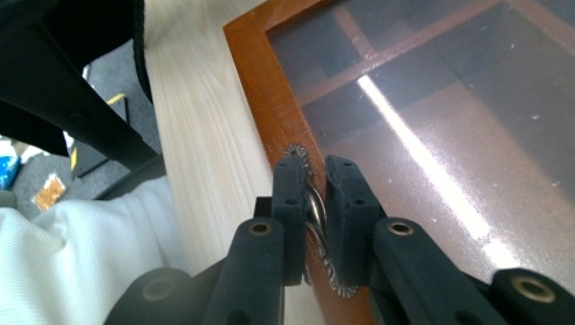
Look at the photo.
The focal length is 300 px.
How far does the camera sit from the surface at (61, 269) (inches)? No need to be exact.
11 in
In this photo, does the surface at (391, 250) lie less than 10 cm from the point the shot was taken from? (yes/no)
Yes
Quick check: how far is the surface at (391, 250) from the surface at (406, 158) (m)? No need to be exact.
0.12 m
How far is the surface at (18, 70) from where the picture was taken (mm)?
314 mm
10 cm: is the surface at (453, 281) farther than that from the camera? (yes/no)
No
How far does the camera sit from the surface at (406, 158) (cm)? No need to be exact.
18 cm
